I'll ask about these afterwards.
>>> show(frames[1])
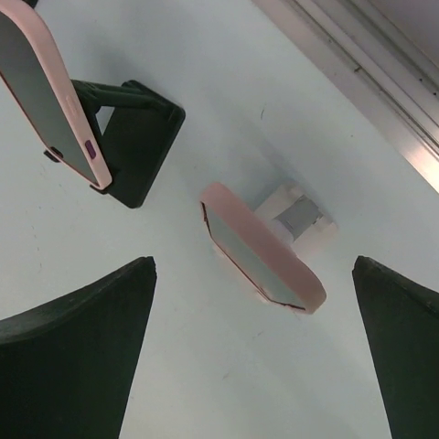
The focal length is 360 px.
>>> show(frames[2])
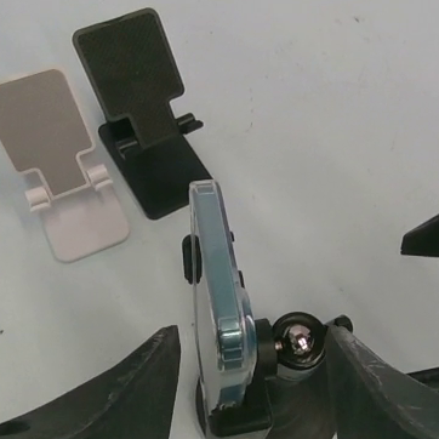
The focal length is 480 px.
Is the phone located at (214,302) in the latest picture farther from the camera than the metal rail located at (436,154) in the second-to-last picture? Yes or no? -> No
